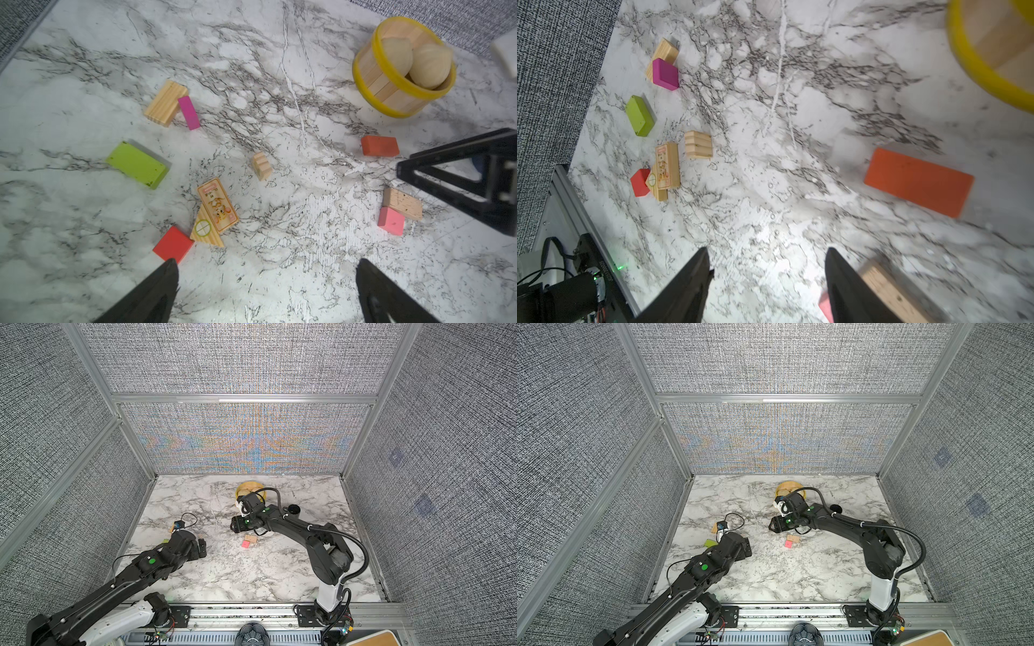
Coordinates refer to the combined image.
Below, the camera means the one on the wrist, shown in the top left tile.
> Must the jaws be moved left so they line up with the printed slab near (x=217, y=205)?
Yes.
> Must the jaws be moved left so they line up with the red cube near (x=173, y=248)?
Yes.
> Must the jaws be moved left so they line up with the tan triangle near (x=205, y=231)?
Yes.
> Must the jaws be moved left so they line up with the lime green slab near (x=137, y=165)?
Yes.
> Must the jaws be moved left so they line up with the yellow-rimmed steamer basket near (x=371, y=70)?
No.
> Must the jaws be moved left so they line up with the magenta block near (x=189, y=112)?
Yes.
